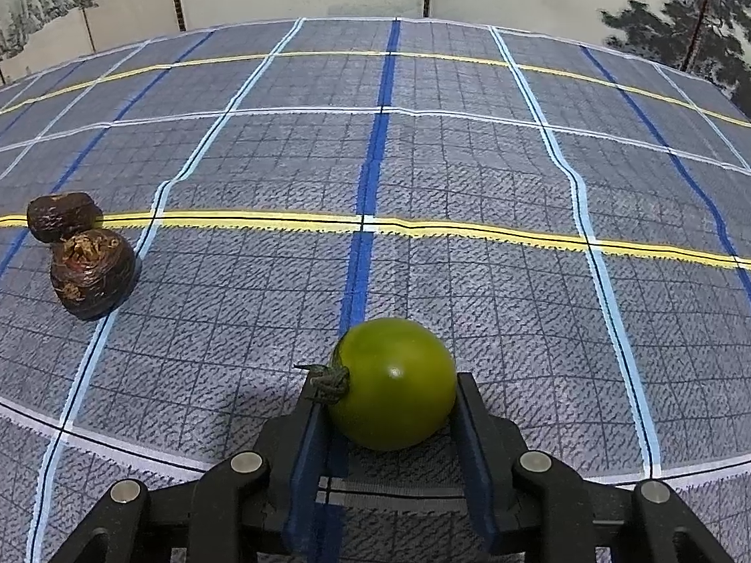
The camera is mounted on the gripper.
Prompt: If this photo were rotated 90 degrees counterclockwise, would the green tomato at (393,397) be below or above the dark wrinkled brown fruit at (92,270)? Format: JSON
Response: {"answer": "above"}

Prompt: If the green tomato at (393,397) and the dark wrinkled brown fruit at (92,270) were swept leftward together in the camera's view, which of the green tomato at (393,397) or the dark wrinkled brown fruit at (92,270) would be at the back, liable to be bumped from behind? Format: JSON
Response: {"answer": "the green tomato"}

Prompt: In a top-to-bottom list of what's in the photo, would the dark wrinkled brown fruit at (92,270) be placed after the green tomato at (393,397)? Format: JSON
Response: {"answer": "no"}

